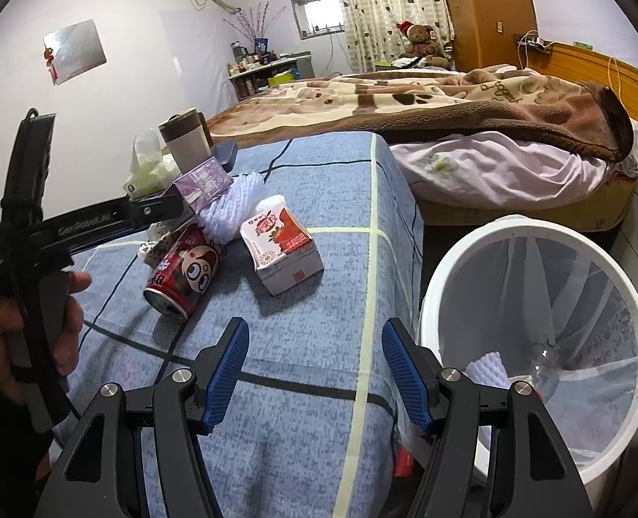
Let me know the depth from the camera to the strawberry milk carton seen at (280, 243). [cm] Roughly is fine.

Around 22 cm

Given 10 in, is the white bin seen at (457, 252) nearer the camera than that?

Yes

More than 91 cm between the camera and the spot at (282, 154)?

No

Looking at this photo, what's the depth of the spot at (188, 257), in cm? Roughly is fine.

Around 21 cm

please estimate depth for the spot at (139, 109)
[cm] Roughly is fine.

Around 122 cm

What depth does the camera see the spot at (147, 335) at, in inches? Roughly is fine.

Around 8 in

